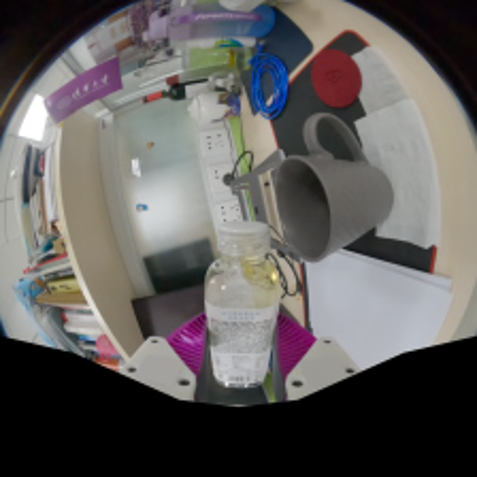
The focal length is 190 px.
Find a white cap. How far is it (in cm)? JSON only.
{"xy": [235, 239], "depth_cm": 10.2}
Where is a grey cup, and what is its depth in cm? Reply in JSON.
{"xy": [324, 205], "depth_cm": 18.0}
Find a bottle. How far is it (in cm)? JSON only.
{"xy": [241, 288], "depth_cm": 10.2}
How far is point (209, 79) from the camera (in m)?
0.336
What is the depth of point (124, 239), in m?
0.505
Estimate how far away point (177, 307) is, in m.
0.505
